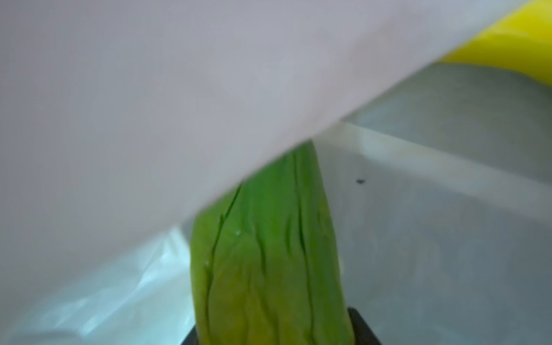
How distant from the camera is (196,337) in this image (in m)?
0.064

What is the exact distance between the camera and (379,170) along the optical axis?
0.113 meters

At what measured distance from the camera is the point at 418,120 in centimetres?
10.9

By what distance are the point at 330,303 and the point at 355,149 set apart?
0.072 m

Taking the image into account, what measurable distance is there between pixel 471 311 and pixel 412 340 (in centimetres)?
2.5

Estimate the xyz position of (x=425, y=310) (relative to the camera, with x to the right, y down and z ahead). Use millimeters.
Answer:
(63, 54, 102)

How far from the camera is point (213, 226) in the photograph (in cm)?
7.3

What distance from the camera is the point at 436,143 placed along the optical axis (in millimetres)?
106

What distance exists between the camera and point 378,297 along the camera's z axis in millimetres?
109

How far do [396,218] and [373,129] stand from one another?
3.9 centimetres

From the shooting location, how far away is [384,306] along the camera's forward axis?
0.353 ft

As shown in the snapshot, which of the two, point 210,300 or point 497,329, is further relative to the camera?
point 497,329

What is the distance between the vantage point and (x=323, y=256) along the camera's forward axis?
0.070 m

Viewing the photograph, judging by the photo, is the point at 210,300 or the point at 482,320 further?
the point at 482,320

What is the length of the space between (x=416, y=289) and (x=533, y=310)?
0.039m

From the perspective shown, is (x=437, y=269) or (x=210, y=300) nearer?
(x=210, y=300)

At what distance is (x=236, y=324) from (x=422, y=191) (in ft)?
0.296

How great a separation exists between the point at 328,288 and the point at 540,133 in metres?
0.100

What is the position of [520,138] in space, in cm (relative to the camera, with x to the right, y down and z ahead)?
(9.4, -1.2, 9.6)

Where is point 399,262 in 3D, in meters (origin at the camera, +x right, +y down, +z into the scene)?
(0.054, 0.037, 0.107)

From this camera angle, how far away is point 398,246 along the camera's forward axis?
4.25 inches
